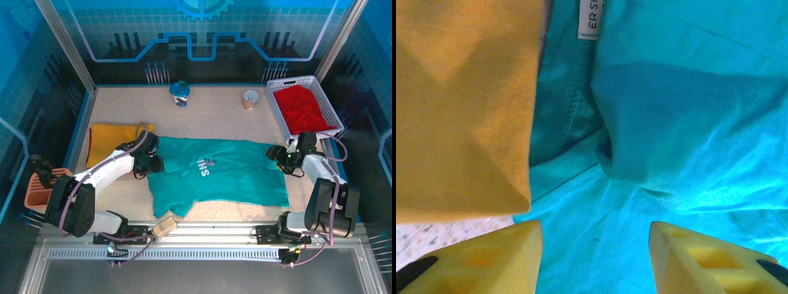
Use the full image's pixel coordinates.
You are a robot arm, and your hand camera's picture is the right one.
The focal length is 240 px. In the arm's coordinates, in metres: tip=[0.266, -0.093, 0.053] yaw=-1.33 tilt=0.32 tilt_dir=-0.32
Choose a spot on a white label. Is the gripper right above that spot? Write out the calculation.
White label: at (589, 19)
Going straight down, the gripper lands at: (582, 192)
Offset right in the picture ~ 0.004 m
Offset up in the picture ~ 0.090 m
Picture right, in the arm's axes = (cos(yaw), sin(yaw)) = (cos(-1.33), sin(-1.33)) = (0.238, -0.971)
Picture up, in the arm's axes = (-sin(yaw), cos(yaw)) = (0.971, 0.238)
Move = offset right * picture right + offset up * picture up = 0.004 * (0.238, -0.971) + 0.090 * (0.971, 0.238) = (0.088, 0.018) m
Target = tip + move = (0.266, -0.093) + (0.088, 0.018) = (0.354, -0.075) m
Length of the move = sqrt(0.088**2 + 0.018**2) = 0.090 m
Lined up (within 0.02 m)? 0.090 >= 0.02, so no
